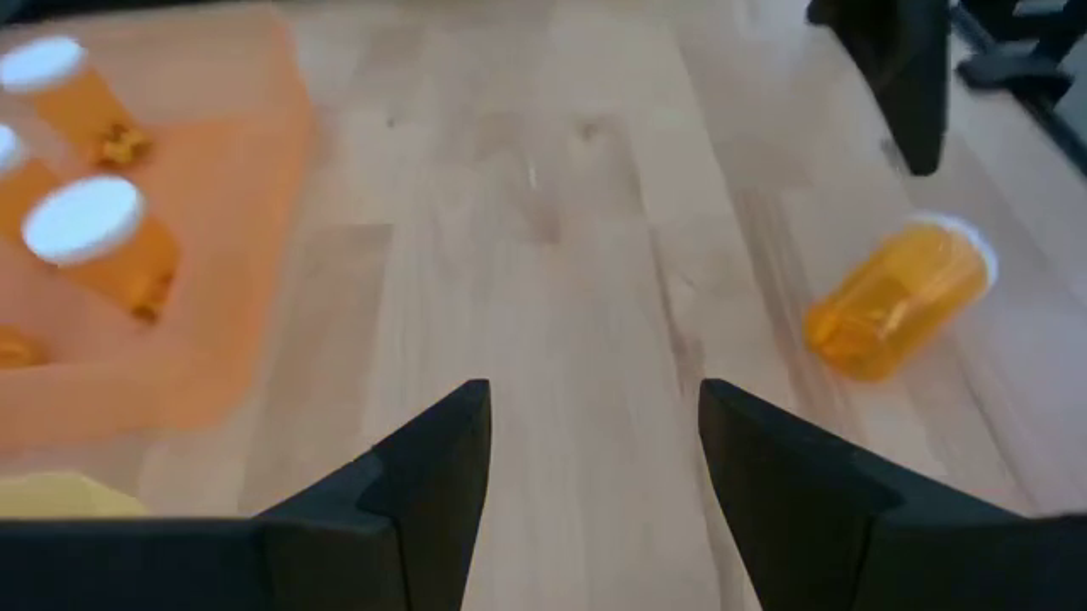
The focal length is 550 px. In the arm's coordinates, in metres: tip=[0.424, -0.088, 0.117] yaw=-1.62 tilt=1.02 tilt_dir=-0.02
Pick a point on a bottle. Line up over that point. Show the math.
Bottle: at (929, 270)
Going straight down, the gripper lands at: (594, 560)
Error right in the image ≈ 0.139 m
Error up in the image ≈ 0.095 m
Image right, in the arm's axes = (cos(yaw), sin(yaw)) = (cos(-1.62), sin(-1.62)) = (-0.049, -0.999)
Image up, in the arm's axes = (-sin(yaw), cos(yaw)) = (0.999, -0.049)
Move = error right * image right + error up * image up = 0.139 * (-0.049, -0.999) + 0.095 * (0.999, -0.049) = (0.088, -0.144) m
Goal = tip + move = (0.424, -0.088) + (0.088, -0.144) = (0.512, -0.232) m
Distance to move = sqrt(0.088^2 + (-0.144)^2) = 0.169 m
Lined up before the move (within 0.02 m)? 0.169 >= 0.02, so no
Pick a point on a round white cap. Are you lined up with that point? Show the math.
Round white cap: at (85, 219)
Going straight down, the gripper lands at: (594, 560)
Error right in the image ≈ -0.208 m
Error up in the image ≈ 0.120 m
Image right, in the arm's axes = (cos(yaw), sin(yaw)) = (cos(-1.62), sin(-1.62)) = (-0.049, -0.999)
Image up, in the arm's axes = (-sin(yaw), cos(yaw)) = (0.999, -0.049)
Move = error right * image right + error up * image up = -0.208 * (-0.049, -0.999) + 0.120 * (0.999, -0.049) = (0.130, 0.202) m
Goal = tip + move = (0.424, -0.088) + (0.130, 0.202) = (0.554, 0.114) m
Distance to move = sqrt(0.130^2 + 0.202^2) = 0.240 m
Lined up (within 0.02 m)? 0.240 >= 0.02, so no
